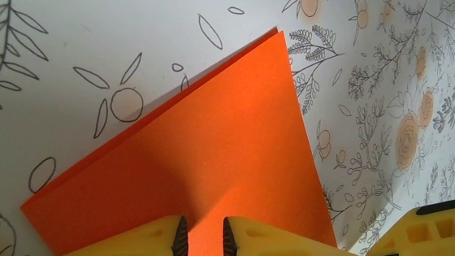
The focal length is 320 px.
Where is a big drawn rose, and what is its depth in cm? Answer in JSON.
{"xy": [409, 128], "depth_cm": 21.3}
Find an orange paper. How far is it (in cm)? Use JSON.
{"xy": [223, 150], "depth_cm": 10.6}
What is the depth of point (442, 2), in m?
0.24
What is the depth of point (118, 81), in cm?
8.0
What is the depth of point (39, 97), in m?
0.07
